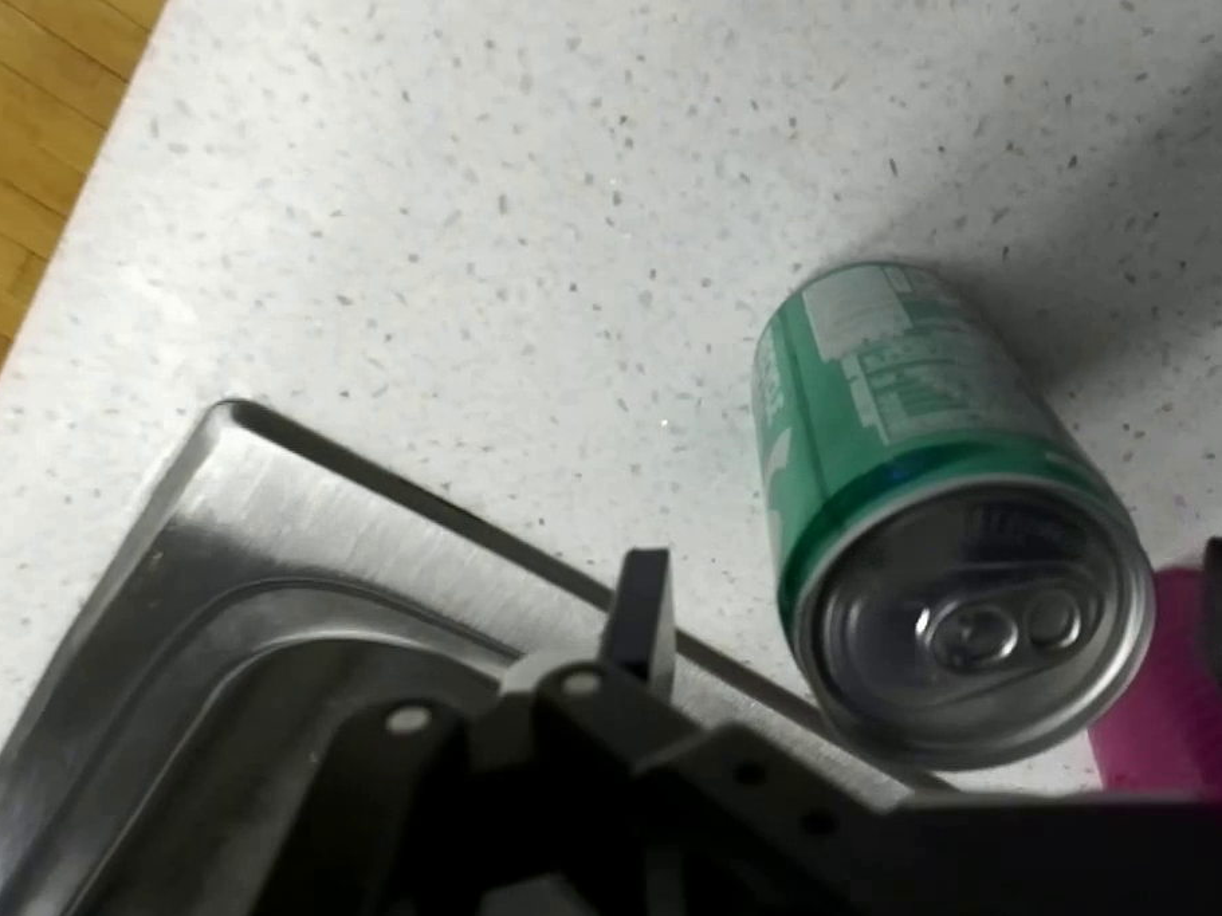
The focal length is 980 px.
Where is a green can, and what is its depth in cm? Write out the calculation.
Position in the image: (966, 578)
Endpoints: (776, 592), (1072, 440)
Size in pixels = √((1072 − 776)² + (592 − 440)²) = 333 px
True size ≈ 5.0 cm
Distance = focal length × true size / size in pixels = 980 × 5.0 / 333 = 14.7 cm
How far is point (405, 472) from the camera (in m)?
0.247
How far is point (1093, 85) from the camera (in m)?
0.207
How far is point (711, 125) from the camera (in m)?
0.208
